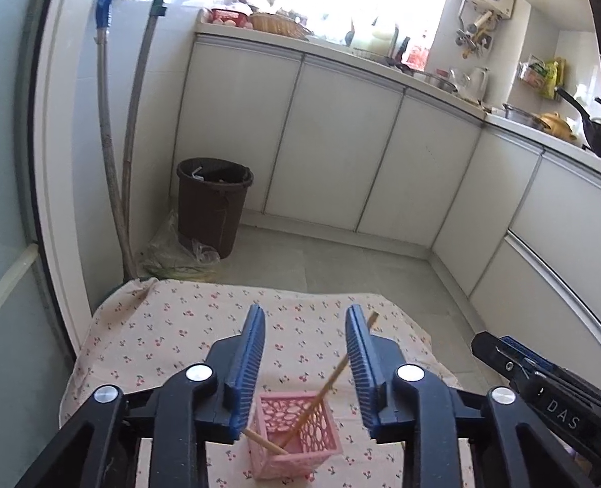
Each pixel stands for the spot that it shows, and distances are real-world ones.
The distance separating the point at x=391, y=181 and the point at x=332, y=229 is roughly 32.3 centimeters.
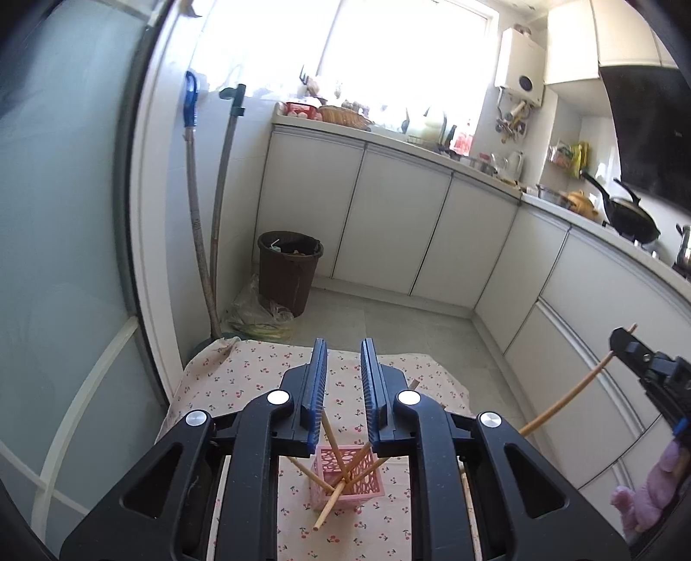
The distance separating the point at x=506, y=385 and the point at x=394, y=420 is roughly 123.3 centimeters.
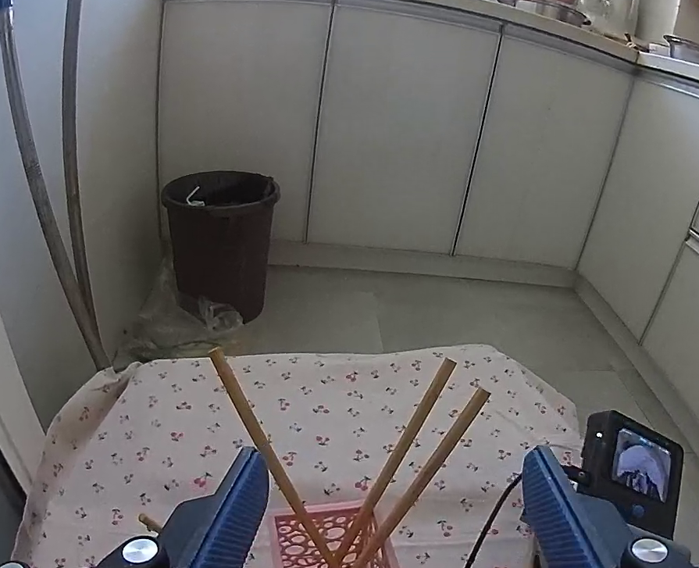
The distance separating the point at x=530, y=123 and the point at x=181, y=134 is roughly 87.3 centimeters.
